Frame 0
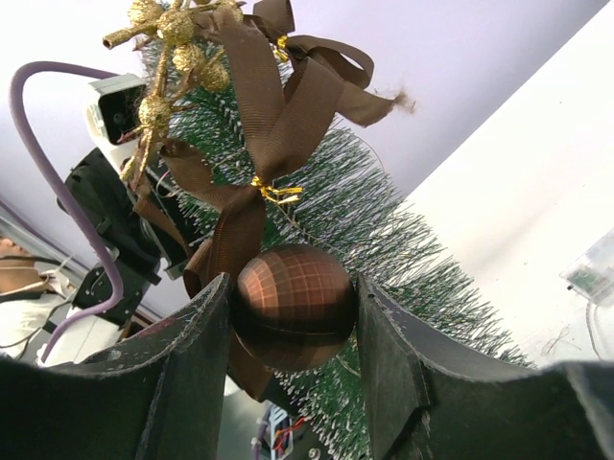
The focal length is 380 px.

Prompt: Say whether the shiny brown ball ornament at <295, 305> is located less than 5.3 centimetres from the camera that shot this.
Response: no

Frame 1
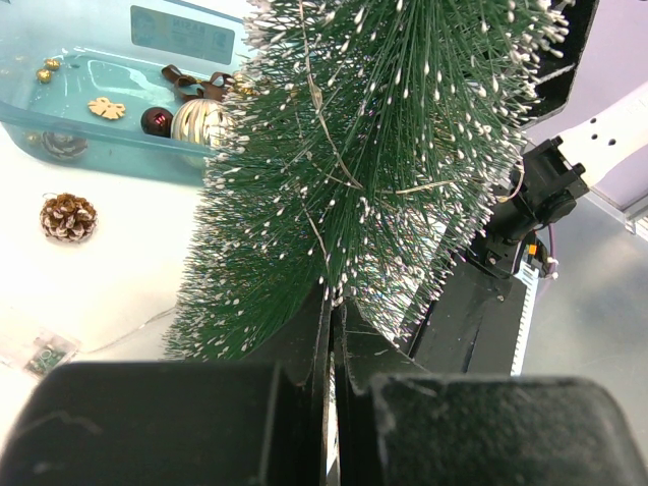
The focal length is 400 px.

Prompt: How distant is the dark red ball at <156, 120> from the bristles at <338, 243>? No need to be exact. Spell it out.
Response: thirty-eight centimetres

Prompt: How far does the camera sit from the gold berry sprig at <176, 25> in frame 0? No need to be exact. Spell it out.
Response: fourteen centimetres

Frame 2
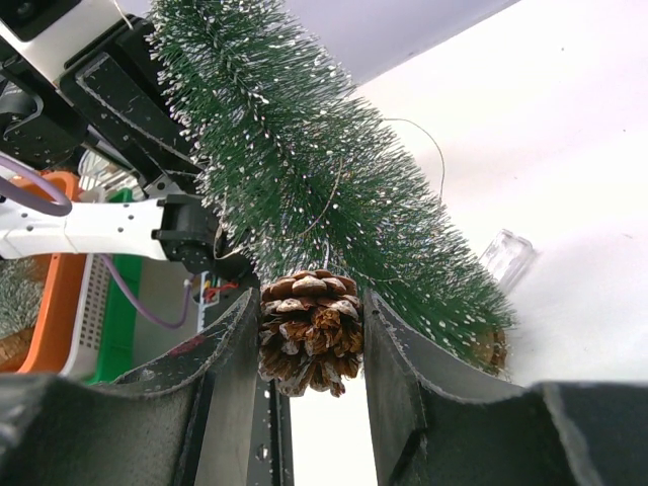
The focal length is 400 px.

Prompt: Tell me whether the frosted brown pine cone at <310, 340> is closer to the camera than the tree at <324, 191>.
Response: yes

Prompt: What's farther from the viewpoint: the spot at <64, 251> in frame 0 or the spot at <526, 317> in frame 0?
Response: the spot at <64, 251> in frame 0

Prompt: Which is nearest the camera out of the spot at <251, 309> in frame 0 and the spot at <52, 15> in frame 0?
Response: the spot at <251, 309> in frame 0

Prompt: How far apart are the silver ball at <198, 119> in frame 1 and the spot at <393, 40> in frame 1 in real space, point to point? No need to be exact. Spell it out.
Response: thirty-five centimetres

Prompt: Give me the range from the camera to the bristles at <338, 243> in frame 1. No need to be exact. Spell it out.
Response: fourteen centimetres

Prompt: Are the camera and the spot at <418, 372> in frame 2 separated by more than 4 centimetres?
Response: yes

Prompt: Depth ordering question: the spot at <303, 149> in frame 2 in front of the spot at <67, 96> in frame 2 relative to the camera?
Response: yes

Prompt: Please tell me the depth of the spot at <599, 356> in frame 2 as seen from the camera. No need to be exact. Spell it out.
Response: thirty-four centimetres

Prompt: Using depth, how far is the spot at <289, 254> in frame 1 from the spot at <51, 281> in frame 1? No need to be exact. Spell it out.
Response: thirty centimetres

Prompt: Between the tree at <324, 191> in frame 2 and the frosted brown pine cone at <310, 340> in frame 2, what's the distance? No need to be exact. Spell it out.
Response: eight centimetres

